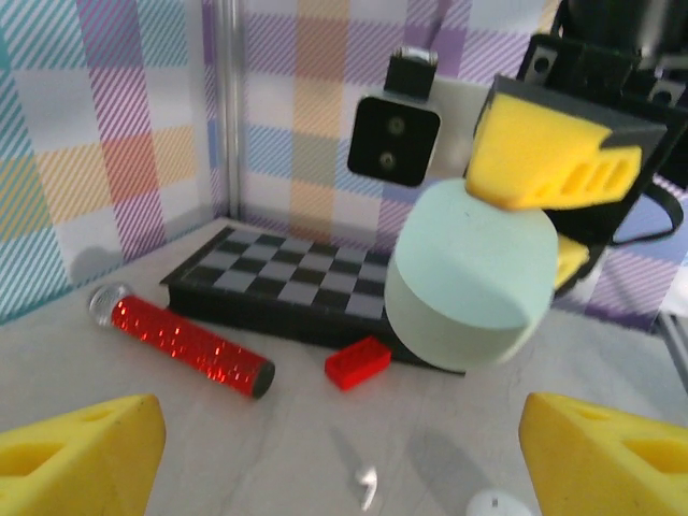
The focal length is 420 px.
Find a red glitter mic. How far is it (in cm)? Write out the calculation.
Pixel: (232, 366)
Opposite edges: (173, 357), (190, 321)
Apparent span = √((190 - 173)² + (357 - 321)²) = 40 px
Real span ≈ 3.8 cm
Distance from the camera = focal length · real span / apparent span = 420 · 3.8 / 40 = 39.9 cm
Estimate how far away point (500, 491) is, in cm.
33.4
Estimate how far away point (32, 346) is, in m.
0.44
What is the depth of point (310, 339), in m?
0.48
